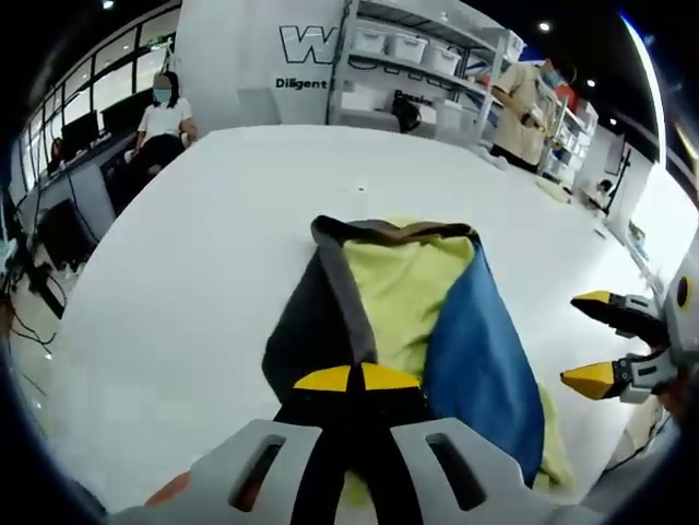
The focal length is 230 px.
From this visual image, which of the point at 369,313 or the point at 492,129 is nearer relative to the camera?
the point at 369,313

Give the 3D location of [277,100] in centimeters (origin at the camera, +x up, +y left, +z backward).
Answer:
(164.5, 78.3, -183.9)

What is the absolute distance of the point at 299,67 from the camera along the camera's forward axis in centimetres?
165.3

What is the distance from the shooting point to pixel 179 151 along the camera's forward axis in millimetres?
1110

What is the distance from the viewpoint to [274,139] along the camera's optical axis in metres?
0.589

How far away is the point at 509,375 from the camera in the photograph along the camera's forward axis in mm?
153

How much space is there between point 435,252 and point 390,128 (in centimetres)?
192.0

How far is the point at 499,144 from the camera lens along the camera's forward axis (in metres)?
1.102

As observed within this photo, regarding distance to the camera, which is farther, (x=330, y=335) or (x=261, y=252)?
(x=261, y=252)

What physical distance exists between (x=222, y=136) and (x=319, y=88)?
1.828 metres

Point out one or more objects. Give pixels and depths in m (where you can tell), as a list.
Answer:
- garment [437,317]
- white table [197,251]: 0.234 m

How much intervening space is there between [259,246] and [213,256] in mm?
58

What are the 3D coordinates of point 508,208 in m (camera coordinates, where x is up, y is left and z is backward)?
(0.137, -0.388, -0.483)

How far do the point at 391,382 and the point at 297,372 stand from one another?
0.318ft

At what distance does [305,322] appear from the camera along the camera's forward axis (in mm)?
183

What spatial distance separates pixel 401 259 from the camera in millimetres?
257

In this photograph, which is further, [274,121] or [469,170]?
[274,121]

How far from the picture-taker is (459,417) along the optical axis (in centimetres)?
12.6
